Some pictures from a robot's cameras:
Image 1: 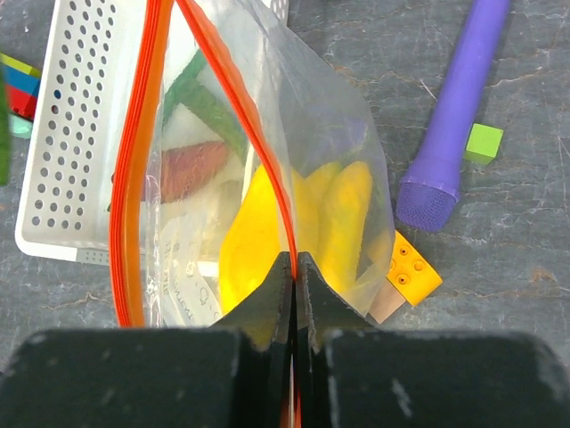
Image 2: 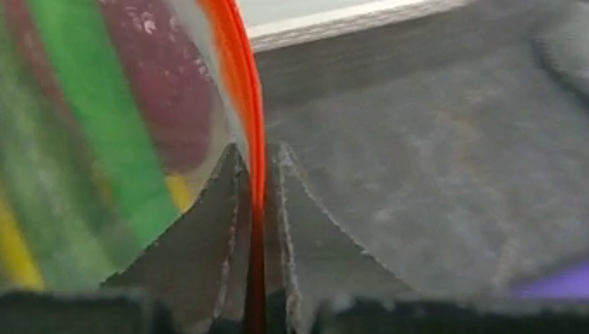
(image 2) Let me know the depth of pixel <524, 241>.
Pixel <524, 241> sits about 0.481 metres away.
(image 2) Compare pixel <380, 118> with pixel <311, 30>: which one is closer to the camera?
Pixel <311, 30> is closest.
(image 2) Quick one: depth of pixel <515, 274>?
Approximately 0.476 metres.
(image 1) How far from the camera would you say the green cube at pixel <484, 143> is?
I'd estimate 0.310 metres.
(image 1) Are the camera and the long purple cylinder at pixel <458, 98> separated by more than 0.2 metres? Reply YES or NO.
YES
